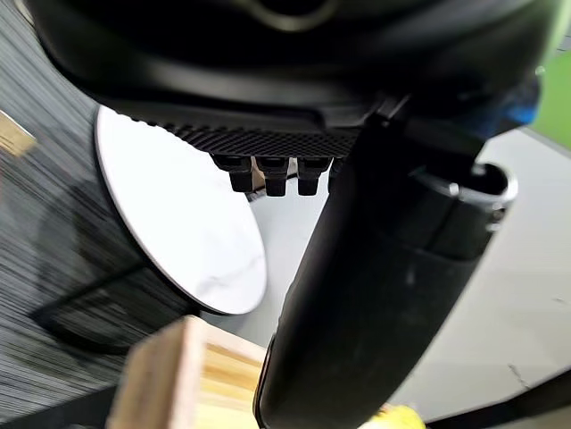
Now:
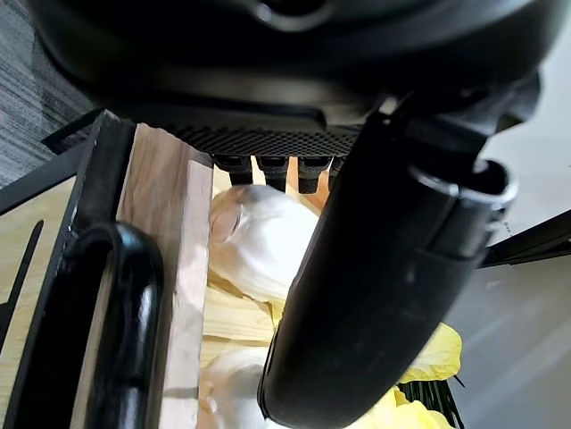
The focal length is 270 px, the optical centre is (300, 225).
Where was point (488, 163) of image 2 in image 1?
on the gripper
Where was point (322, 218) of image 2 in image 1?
on the gripper
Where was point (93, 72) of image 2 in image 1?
on the gripper
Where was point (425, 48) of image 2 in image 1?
on the gripper
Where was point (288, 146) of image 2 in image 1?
on the gripper
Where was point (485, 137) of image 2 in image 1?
on the gripper
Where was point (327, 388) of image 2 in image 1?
on the gripper
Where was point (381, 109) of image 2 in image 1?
on the gripper
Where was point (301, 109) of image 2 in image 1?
on the gripper
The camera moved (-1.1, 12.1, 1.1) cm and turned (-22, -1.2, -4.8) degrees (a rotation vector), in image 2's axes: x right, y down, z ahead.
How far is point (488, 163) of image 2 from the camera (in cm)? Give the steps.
In image 1: it moves with the camera, so can't triangulate
Depth ≈ 4.6 cm
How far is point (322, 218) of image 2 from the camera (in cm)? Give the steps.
In image 1: it moves with the camera, so can't triangulate
Depth ≈ 5.7 cm
